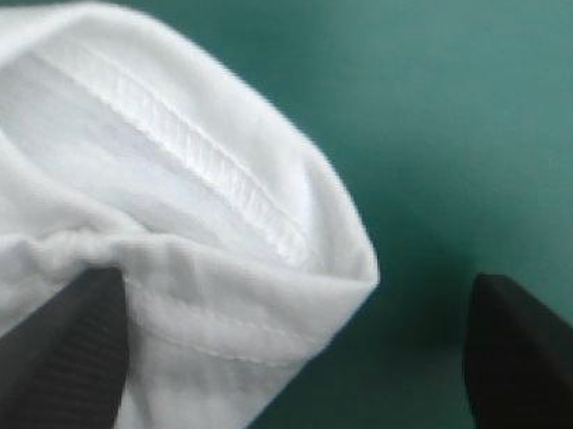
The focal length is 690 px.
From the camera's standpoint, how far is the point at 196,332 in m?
0.124

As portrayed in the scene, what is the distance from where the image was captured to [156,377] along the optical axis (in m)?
0.126

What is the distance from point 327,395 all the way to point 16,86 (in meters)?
0.077

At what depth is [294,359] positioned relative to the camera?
0.416 feet

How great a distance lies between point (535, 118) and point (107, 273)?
7.8cm

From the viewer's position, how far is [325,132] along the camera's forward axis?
0.120 meters

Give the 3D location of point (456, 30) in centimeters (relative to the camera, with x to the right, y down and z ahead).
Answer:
(2.9, -3.2, 11.7)

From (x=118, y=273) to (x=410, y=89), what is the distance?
59 millimetres

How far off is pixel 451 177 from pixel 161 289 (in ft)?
0.178

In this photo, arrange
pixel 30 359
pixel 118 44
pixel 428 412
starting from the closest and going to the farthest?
pixel 30 359
pixel 118 44
pixel 428 412

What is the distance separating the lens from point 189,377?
12.6cm

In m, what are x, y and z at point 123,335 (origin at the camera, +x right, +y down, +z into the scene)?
(-0.028, 0.020, 0.122)

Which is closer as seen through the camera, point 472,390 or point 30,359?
point 30,359

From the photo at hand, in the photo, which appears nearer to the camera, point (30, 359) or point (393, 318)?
point (30, 359)

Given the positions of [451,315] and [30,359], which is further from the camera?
[451,315]

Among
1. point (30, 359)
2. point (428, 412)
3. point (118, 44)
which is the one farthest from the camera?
point (428, 412)

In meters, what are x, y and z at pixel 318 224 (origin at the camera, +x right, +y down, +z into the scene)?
(0.006, 0.002, 0.122)

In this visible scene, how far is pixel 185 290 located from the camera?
121 mm

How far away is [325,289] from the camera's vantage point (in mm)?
121

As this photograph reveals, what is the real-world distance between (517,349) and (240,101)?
0.057m

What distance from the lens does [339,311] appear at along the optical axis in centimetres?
12.4

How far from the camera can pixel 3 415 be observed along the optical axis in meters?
0.078

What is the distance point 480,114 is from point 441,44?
1.4cm
